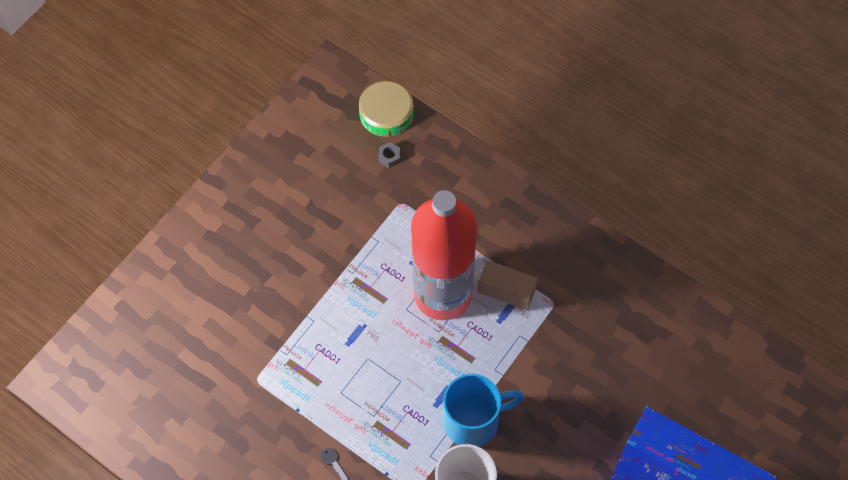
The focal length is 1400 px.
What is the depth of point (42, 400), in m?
2.018
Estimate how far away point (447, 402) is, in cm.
197.2
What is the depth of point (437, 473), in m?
1.882
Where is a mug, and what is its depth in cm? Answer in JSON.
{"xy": [474, 409], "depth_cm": 200.3}
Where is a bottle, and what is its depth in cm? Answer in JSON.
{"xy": [443, 256], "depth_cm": 185.2}
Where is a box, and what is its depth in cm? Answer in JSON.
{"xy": [507, 285], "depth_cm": 204.1}
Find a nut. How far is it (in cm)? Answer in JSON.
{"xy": [389, 161], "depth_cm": 215.6}
